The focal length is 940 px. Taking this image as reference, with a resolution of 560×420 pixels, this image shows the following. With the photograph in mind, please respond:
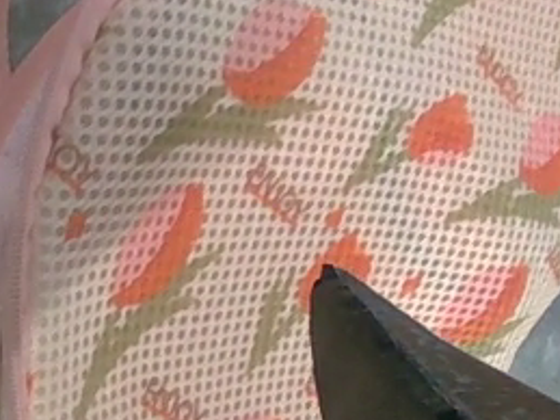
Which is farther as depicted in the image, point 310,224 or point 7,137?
point 310,224

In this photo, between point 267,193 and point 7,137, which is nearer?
point 7,137

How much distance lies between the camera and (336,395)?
0.133 m

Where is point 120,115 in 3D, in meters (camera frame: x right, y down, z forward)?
(-0.030, -0.018, 0.174)

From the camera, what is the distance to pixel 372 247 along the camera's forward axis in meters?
0.239

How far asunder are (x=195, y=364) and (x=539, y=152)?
0.113 meters

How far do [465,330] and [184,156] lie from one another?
0.115 metres

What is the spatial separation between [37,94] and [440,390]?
0.100m

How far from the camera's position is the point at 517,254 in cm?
26.3

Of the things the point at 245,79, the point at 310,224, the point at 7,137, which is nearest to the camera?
the point at 7,137

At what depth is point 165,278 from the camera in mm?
196

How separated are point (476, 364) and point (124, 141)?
0.090 metres

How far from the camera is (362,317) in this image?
119 millimetres

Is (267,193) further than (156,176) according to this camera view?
Yes

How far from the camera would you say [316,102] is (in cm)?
20.9

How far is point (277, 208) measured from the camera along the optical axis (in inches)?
8.40

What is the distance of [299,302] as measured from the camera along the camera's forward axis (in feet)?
0.758

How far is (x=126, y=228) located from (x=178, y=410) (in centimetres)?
5.1

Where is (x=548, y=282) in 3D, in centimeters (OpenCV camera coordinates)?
(7.4, 2.0, 27.8)

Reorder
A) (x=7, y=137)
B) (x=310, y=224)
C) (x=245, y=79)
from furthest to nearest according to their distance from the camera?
(x=310, y=224)
(x=245, y=79)
(x=7, y=137)

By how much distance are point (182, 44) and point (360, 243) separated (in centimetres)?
7.9

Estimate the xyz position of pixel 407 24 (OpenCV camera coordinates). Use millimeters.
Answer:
(29, -43, 222)

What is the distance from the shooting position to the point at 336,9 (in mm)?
206
